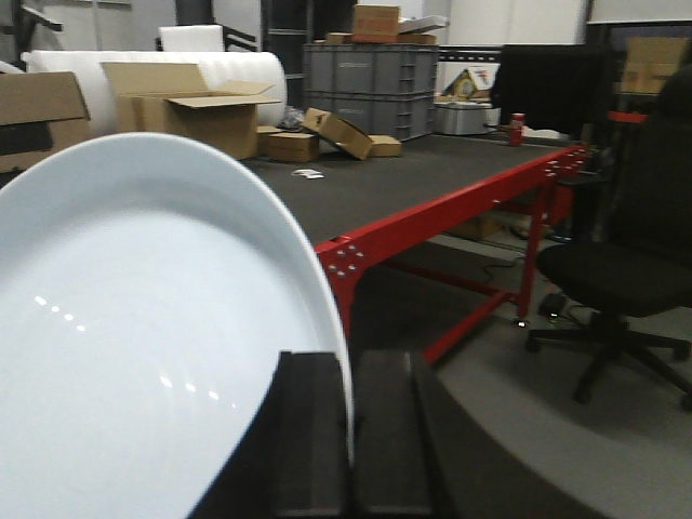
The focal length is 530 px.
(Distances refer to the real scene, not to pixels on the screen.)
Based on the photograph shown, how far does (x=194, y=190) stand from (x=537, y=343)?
7.187 feet

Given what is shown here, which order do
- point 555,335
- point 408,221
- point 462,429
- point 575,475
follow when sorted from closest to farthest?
point 462,429, point 408,221, point 575,475, point 555,335

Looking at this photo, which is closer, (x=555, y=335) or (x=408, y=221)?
(x=408, y=221)

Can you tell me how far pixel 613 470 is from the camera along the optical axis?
1.58 metres

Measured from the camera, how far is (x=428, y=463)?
0.261ft

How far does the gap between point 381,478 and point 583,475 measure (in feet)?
5.74

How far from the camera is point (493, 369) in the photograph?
2.05 metres

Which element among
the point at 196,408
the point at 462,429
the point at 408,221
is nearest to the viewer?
the point at 462,429

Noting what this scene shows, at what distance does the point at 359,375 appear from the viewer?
4.13 inches

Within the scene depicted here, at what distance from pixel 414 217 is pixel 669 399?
1420mm

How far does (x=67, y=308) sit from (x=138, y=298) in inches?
1.07

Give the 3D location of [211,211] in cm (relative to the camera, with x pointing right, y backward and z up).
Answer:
(-4.6, -18.4, 1.0)

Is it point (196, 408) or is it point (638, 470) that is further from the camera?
point (638, 470)

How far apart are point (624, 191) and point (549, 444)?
96.8 centimetres

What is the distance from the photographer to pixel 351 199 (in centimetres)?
107.8

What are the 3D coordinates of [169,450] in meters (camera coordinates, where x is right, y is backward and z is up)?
(-0.055, -0.168, -0.065)

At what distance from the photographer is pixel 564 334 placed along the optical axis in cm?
213.0

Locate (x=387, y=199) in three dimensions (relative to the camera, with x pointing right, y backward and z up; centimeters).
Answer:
(8.4, -108.9, 8.6)

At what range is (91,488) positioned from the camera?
6.59 inches

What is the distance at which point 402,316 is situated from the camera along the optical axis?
2.42 meters

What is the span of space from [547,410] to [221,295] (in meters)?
1.89

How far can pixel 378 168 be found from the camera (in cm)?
136.5

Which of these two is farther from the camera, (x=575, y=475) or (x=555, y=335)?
(x=555, y=335)
